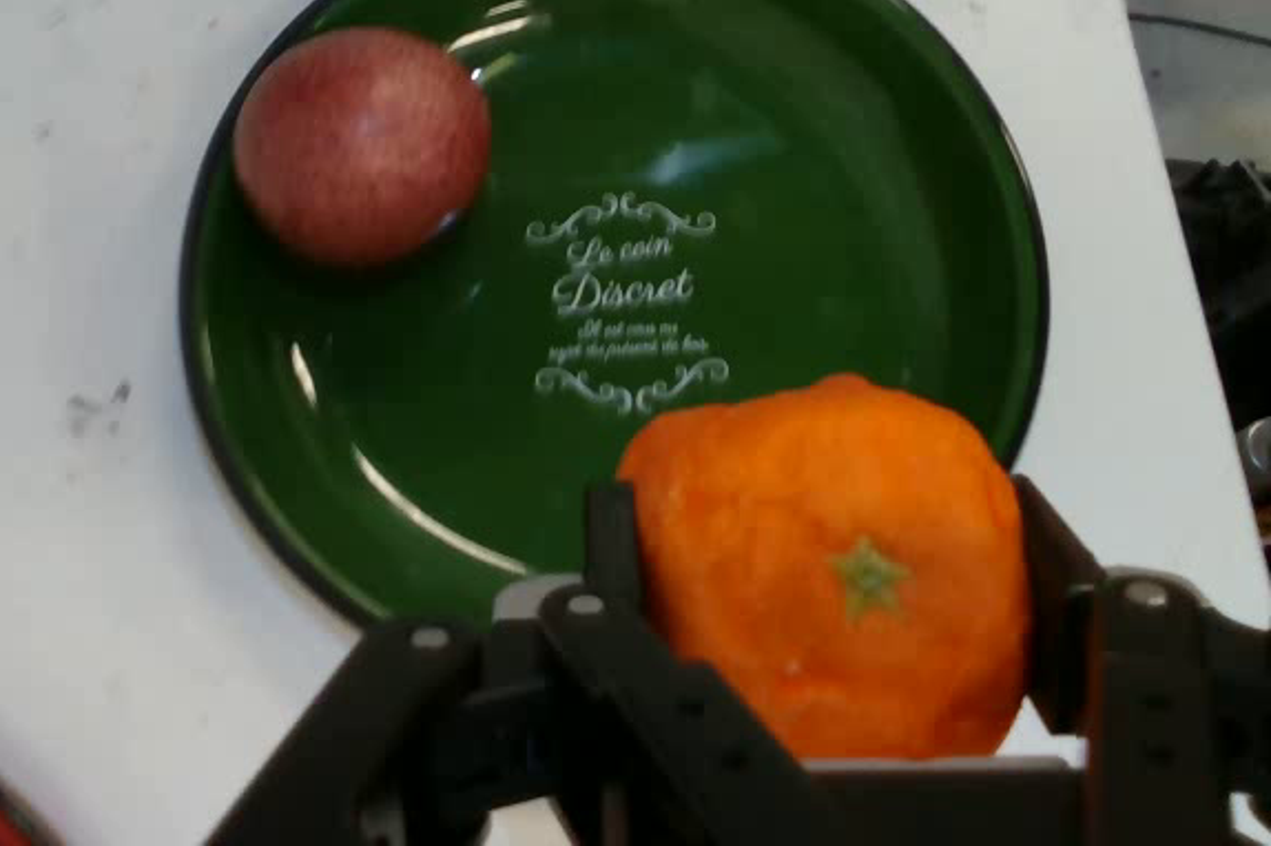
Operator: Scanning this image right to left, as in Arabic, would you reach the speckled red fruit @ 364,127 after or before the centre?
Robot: After
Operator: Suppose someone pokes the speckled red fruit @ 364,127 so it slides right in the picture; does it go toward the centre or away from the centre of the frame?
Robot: Toward the centre
